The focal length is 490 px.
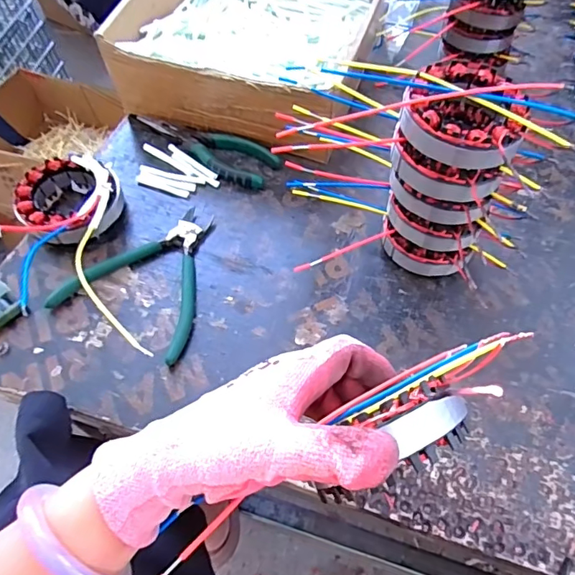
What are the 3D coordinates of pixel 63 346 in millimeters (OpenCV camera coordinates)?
(-177, 47, 405)

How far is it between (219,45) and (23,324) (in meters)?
0.327

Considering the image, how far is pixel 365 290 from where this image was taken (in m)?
0.430

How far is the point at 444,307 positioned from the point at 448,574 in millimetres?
458

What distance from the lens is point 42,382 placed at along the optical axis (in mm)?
387

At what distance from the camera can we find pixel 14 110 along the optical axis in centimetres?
101.1

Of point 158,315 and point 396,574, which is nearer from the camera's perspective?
point 158,315

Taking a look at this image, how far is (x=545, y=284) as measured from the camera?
433mm

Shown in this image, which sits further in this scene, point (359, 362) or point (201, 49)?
point (201, 49)

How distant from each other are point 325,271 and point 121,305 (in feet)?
0.581

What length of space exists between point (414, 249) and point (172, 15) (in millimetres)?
379

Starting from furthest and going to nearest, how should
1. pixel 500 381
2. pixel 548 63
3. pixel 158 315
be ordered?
pixel 548 63, pixel 158 315, pixel 500 381

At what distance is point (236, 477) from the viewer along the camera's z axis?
22.0 cm

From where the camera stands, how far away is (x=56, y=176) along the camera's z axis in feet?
1.539

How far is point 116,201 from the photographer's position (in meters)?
0.457

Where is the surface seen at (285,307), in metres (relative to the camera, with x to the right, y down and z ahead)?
(-0.001, 0.018, 0.422)

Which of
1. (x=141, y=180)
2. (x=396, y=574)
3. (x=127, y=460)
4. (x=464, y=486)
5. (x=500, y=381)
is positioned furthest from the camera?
(x=396, y=574)

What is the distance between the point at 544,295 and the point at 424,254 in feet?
0.395

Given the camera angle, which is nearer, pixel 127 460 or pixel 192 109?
pixel 127 460

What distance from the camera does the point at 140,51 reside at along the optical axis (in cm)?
50.0

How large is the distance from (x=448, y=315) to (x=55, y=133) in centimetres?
94.4

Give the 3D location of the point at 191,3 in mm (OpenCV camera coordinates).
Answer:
(-110, -333, 584)

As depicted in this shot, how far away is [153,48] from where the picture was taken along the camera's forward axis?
1.666ft
